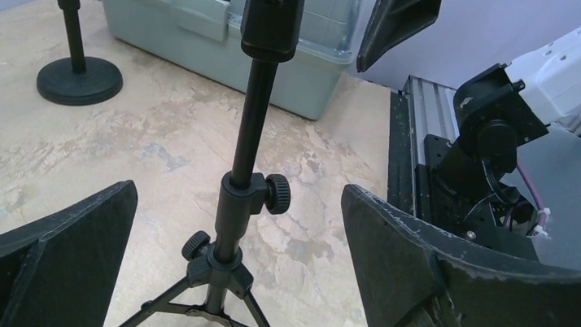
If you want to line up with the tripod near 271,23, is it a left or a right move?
right

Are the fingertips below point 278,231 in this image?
no

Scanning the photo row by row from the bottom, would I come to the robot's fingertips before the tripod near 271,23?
yes

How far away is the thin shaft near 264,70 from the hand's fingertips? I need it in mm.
about 51 millimeters

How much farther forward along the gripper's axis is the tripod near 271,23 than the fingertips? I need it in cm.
about 3.0 centimeters

